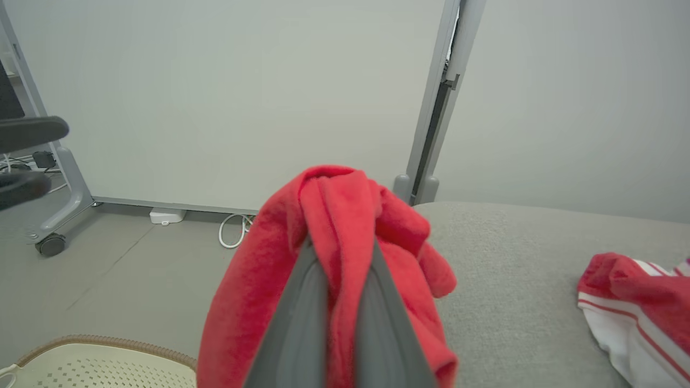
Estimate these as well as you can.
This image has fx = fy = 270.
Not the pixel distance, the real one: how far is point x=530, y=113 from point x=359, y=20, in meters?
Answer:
0.449
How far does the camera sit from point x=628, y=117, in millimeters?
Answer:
595
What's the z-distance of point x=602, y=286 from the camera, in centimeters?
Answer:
23.1
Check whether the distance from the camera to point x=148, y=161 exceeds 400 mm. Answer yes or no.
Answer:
Yes.
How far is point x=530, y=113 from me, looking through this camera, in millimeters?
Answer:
610
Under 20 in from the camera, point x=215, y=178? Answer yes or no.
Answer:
No.
